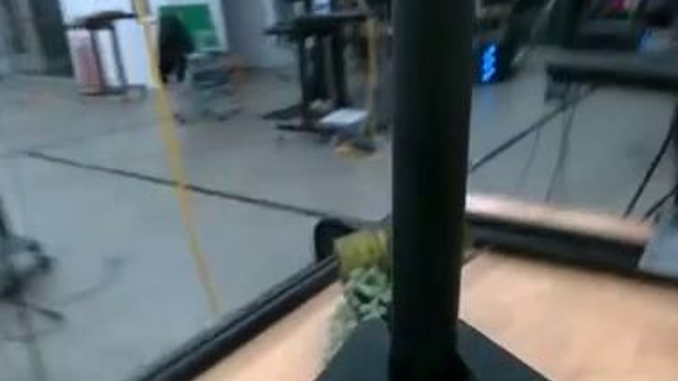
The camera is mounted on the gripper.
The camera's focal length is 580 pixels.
Q1. Report the depth value at pixel x=632, y=338. Measure in feet.
A1. 1.6

Q2. which is deeper pixel x=244, y=235 or pixel x=144, y=190
A2. pixel x=144, y=190

Q3. Determine whether pixel x=380, y=140 is positioned farther from the camera than pixel x=229, y=244. Write 1 for yes and 0 for no.
A3. 1

Q4. Estimate the distance between the camera and pixel x=589, y=83. Measure in feet.
A4. 3.9

Q5. Please estimate how far pixel x=632, y=338 lies from pixel x=144, y=190. Measure in feet.
A5. 12.1

